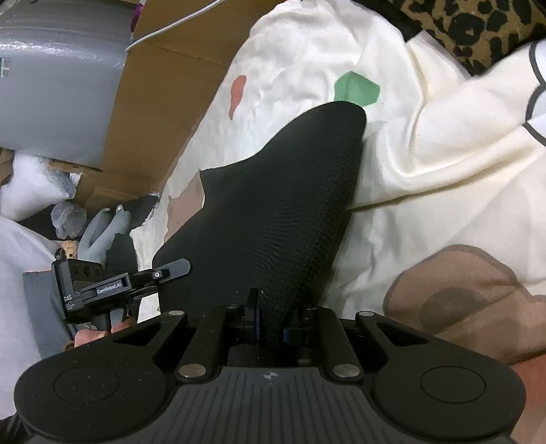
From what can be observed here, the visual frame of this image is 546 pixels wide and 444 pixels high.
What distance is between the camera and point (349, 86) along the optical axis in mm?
179

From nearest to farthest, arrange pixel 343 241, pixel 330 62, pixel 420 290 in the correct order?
pixel 420 290 → pixel 343 241 → pixel 330 62

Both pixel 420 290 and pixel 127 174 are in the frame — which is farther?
pixel 127 174

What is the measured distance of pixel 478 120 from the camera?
9.6 centimetres

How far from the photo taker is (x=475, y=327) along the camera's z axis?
86 millimetres

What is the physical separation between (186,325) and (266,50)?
35.6cm

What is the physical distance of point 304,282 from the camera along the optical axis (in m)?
0.116

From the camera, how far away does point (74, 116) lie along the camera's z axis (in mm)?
540

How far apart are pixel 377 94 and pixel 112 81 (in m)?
0.629

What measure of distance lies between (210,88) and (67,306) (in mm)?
482

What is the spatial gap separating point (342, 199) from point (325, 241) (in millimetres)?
25

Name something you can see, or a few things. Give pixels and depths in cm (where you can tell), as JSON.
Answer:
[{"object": "black garment", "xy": [274, 213]}, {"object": "cream bedcover", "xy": [432, 163], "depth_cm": 12.2}, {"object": "leopard-print fabric", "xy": [460, 19]}]

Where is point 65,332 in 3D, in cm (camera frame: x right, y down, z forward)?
(-72.8, 37.6, 63.6)

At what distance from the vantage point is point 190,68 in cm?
44.0

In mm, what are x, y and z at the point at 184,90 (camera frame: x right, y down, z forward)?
(-190, -287, 494)

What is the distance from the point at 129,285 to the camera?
0.788 ft

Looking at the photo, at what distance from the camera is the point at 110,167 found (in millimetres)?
714

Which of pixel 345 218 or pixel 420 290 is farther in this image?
pixel 345 218
